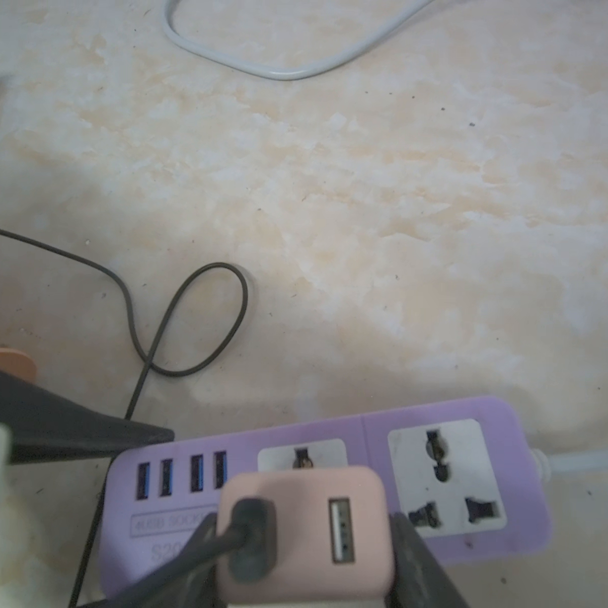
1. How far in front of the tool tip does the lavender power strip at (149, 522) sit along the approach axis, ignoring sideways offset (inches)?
0.5 inches
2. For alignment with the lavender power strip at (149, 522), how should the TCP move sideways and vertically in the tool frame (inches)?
2.2 inches left, 0.9 inches down
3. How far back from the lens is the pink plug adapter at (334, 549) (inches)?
3.0 inches
